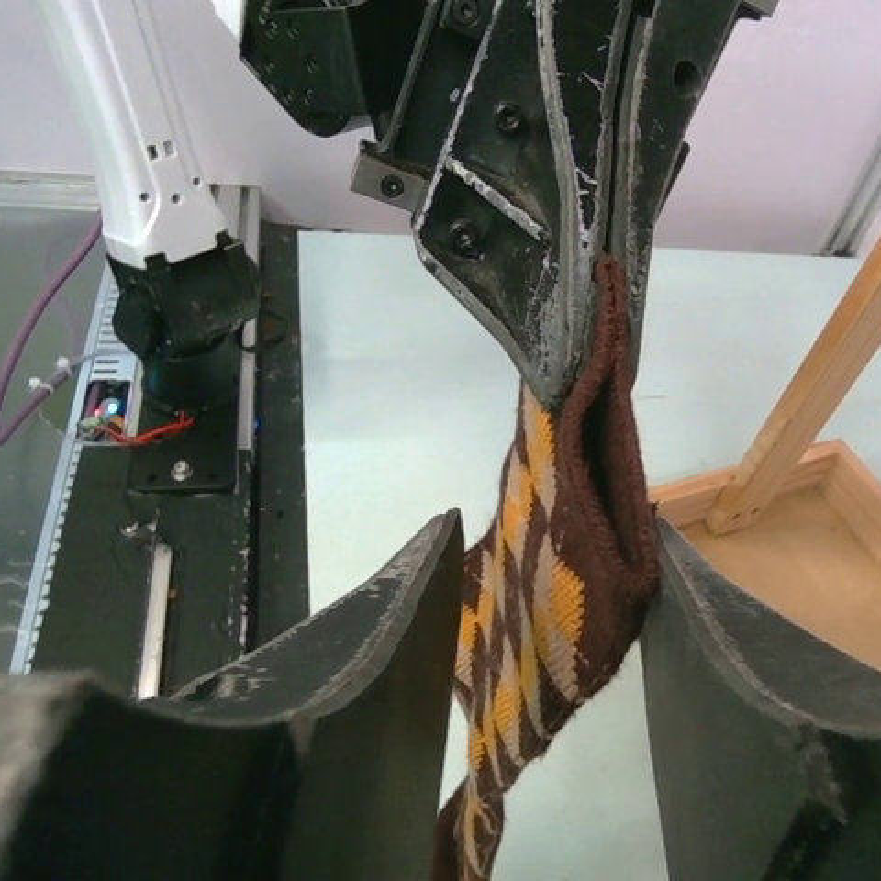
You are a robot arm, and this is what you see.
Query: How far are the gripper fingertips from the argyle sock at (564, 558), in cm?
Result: Roughly 0.9 centimeters.
